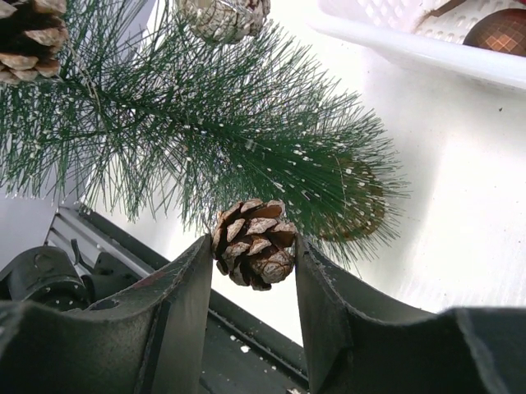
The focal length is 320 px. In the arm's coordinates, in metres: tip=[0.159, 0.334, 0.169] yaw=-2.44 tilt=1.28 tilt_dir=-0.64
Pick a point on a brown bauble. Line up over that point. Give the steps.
Brown bauble: at (501, 32)
Going straight down, the gripper lands at: (254, 243)
Error right in the image ≈ 0.122 m
Error up in the image ≈ 0.141 m
Image right, in the arm's axes = (cos(yaw), sin(yaw)) = (cos(-2.44), sin(-2.44)) = (-0.764, -0.645)
Image up, in the arm's axes = (-sin(yaw), cos(yaw)) = (0.645, -0.764)
Move = error right × image right + error up × image up = 0.122 × (-0.764, -0.645) + 0.141 × (0.645, -0.764) = (-0.002, -0.186) m
Goal = tip + move = (0.159, 0.334) + (-0.002, -0.186) = (0.157, 0.148) m
Length of the move = √((-0.002)² + (-0.186)²) = 0.186 m
Lined up before moving (within 0.02 m)? 0.186 ≥ 0.02, so no
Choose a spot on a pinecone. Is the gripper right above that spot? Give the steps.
Pinecone: at (252, 237)
Going straight down, the gripper lands at: (254, 243)
Error right in the image ≈ 0.008 m
Error up in the image ≈ 0.000 m
Image right, in the arm's axes = (cos(yaw), sin(yaw)) = (cos(-2.44), sin(-2.44)) = (-0.764, -0.645)
Image up, in the arm's axes = (-sin(yaw), cos(yaw)) = (0.645, -0.764)
Move = error right × image right + error up × image up = 0.008 × (-0.764, -0.645) + 0.000 × (0.645, -0.764) = (-0.006, -0.005) m
Goal = tip + move = (0.159, 0.334) + (-0.006, -0.005) = (0.153, 0.329) m
Length of the move = √((-0.006)² + (-0.005)²) = 0.008 m
Lined up (within 0.02 m)? 0.008 < 0.02, so yes
